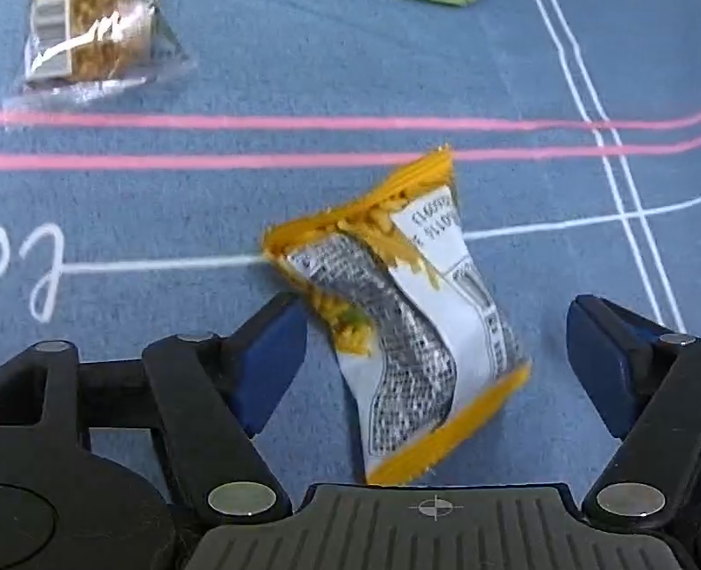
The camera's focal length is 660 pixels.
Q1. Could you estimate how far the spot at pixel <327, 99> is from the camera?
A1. Relative to the camera, the spot at pixel <327, 99> sits at a depth of 0.219 meters.

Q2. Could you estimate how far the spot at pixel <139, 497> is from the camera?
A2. Relative to the camera, the spot at pixel <139, 497> sits at a depth of 0.069 meters.

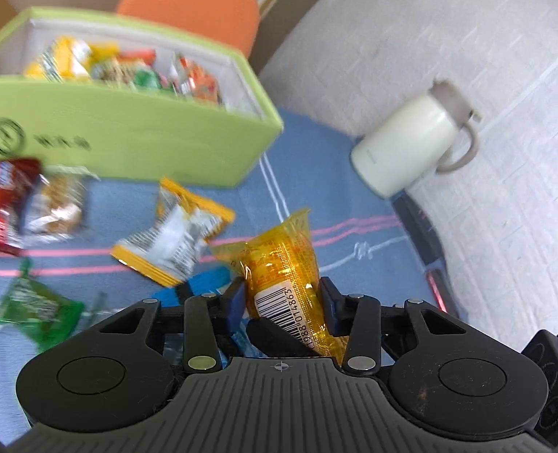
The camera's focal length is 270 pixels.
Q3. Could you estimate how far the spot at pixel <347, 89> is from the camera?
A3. Relative to the camera, the spot at pixel <347, 89> sits at a depth of 0.687 meters.

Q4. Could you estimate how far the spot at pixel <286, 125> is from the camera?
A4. Relative to the camera, the spot at pixel <286, 125> sits at a depth of 0.445 meters.

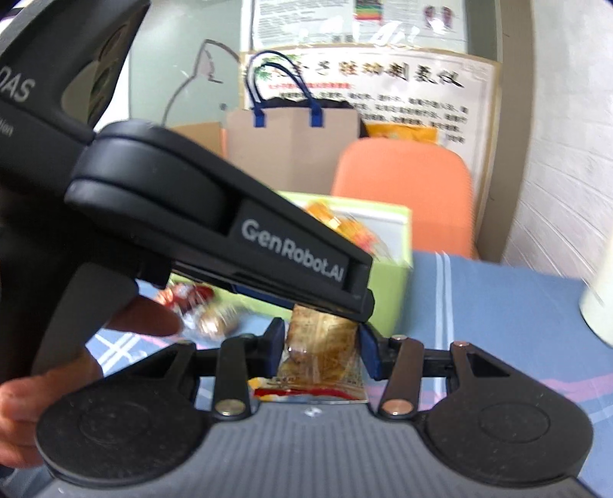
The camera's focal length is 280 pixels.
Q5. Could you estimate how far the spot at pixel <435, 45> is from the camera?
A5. Relative to the camera, the spot at pixel <435, 45> sits at a depth of 0.711 meters.

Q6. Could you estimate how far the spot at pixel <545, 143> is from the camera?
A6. Relative to the camera, the spot at pixel <545, 143> sits at a depth of 0.622 meters.

